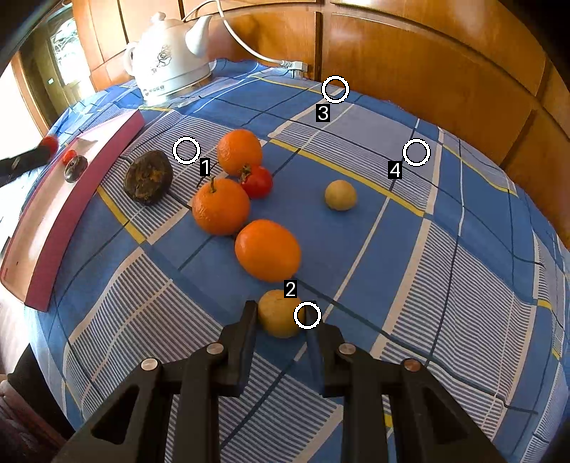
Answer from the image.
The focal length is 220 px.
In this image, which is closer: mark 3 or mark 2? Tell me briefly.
Mark 2 is closer.

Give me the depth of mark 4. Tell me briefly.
200 millimetres.

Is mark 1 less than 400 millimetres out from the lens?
Yep.

